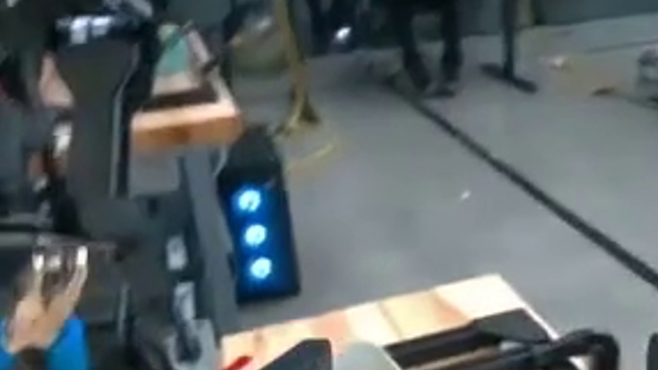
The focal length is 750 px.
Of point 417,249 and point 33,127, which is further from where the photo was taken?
point 417,249

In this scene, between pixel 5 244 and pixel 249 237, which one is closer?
pixel 5 244

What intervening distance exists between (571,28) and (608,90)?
105.1 centimetres

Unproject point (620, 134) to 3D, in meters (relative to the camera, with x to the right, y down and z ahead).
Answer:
(1.463, -0.259, 3.651)

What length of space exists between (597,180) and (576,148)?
413 millimetres

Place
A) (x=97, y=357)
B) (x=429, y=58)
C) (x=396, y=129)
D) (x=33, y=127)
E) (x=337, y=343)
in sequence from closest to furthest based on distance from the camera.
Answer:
(x=33, y=127) < (x=97, y=357) < (x=337, y=343) < (x=396, y=129) < (x=429, y=58)

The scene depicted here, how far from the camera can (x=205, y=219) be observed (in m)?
1.762

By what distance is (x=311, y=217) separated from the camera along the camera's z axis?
123.51 inches

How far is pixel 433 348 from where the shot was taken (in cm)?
69.4

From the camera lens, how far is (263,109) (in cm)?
458.8

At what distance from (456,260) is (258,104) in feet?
7.711

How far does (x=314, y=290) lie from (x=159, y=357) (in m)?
1.970

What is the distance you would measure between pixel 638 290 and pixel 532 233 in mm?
549

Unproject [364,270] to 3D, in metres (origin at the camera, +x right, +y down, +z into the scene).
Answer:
(0.130, 0.302, 2.648)

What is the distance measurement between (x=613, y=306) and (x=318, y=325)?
1716 mm

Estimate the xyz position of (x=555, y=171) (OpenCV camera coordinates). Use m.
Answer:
(1.023, -0.064, 3.305)

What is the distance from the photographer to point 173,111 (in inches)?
64.51

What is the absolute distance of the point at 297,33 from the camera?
4.987 metres

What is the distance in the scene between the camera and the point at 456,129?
400.3 centimetres

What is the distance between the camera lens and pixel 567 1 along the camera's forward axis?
16.783 feet

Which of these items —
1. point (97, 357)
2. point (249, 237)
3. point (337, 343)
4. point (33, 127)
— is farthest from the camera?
point (249, 237)

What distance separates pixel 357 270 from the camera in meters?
2.655
